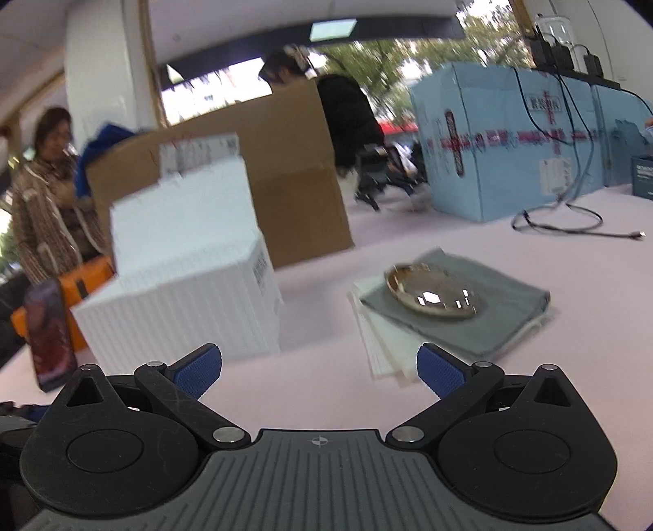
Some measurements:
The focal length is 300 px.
* **distance camera to the spot at (315, 12):** 2671 millimeters.
* **the spot at (575, 264) or the spot at (479, 157) in front:** The spot at (575, 264).
* **lens-to-spot at (113, 301) distance:** 253 millimeters.
* **point-to-point distance the spot at (479, 157)–the spot at (315, 12):** 3708 millimeters.
* **depth at the spot at (498, 321):** 205 millimeters.
* **depth reading for the spot at (285, 336):** 304 millimeters.
